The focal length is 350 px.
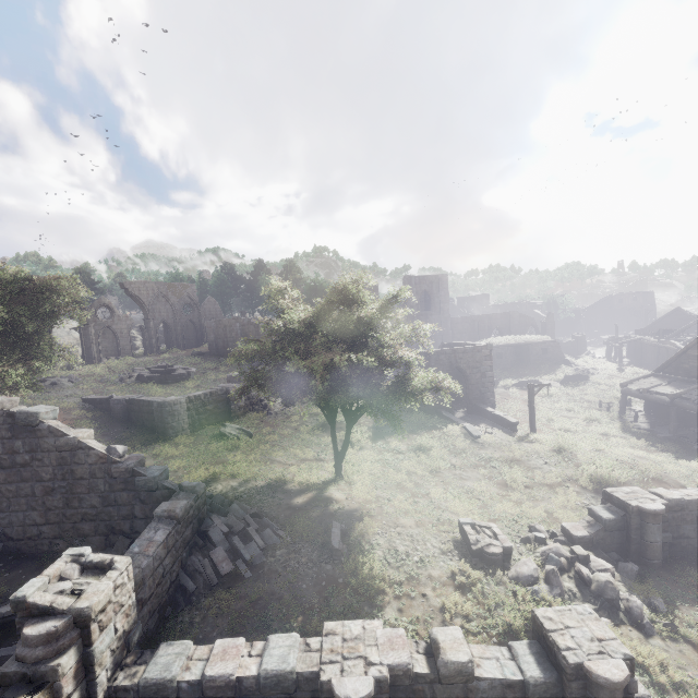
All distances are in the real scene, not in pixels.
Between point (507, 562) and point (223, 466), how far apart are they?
43.2 ft

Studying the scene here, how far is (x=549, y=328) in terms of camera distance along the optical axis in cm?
4941

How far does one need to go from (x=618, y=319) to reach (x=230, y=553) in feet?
301

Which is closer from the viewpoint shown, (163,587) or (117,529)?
(163,587)

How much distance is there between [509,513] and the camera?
14.4 meters

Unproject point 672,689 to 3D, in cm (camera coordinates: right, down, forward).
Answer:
(716, 754, 772)

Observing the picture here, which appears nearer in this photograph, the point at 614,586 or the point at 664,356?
the point at 614,586

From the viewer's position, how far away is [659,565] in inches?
451

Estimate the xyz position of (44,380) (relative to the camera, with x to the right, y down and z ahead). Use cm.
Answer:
(-2568, 262, 2941)

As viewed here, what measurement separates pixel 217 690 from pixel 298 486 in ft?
30.7

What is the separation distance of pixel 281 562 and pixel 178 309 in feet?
154

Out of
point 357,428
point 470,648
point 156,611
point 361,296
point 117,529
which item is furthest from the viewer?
point 357,428

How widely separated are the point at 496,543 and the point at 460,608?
8.75 ft

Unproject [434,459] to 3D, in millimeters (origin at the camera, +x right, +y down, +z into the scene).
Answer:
(4692, 6066, 19125)

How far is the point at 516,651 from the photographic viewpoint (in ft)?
23.8

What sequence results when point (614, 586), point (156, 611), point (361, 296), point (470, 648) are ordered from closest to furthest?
1. point (470, 648)
2. point (156, 611)
3. point (614, 586)
4. point (361, 296)

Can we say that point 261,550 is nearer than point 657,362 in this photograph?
Yes

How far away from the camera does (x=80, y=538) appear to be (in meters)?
11.4

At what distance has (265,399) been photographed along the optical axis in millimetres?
28312

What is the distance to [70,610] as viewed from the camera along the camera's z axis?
6.21 meters

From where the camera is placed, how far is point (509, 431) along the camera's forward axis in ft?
73.6

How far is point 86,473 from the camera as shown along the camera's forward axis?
1129 centimetres

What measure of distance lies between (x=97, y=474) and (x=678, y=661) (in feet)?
54.5
